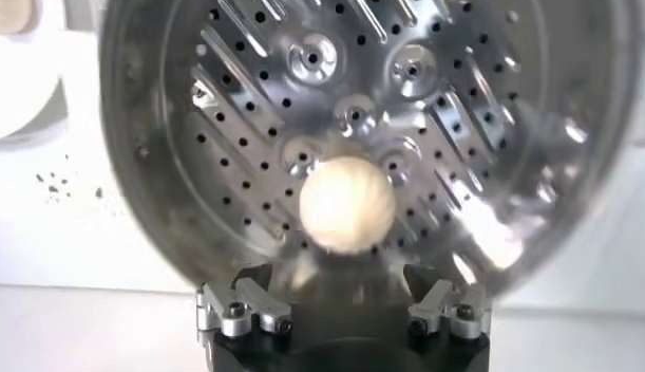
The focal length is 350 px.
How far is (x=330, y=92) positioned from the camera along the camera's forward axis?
265mm

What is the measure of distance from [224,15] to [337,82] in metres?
0.092

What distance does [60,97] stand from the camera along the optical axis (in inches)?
15.21

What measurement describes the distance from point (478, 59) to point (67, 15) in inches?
15.49

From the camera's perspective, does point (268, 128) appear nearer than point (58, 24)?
Yes

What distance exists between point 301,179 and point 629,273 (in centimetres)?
61.6

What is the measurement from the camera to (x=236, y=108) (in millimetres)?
266

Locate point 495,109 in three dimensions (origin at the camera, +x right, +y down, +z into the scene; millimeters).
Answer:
(132, -58, 264)

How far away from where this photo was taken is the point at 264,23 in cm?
24.5

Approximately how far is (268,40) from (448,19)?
129mm

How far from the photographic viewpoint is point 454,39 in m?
0.250

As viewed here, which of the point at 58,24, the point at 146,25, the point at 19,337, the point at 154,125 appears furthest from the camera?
the point at 19,337

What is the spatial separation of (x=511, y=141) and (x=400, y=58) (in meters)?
0.109

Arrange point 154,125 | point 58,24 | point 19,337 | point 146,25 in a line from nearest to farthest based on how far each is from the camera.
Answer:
point 146,25, point 154,125, point 58,24, point 19,337

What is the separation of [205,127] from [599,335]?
584mm

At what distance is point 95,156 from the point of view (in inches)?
16.64

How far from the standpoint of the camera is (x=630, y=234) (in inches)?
20.96

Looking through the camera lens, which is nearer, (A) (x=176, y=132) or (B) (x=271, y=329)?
(B) (x=271, y=329)

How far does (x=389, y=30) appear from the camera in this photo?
24.8 centimetres

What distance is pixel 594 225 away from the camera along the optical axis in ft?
1.711

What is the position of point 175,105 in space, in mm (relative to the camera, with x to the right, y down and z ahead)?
(-108, -59, 253)

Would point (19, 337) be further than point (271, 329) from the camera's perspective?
Yes

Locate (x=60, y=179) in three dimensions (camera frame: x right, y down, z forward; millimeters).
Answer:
(-330, -9, 431)
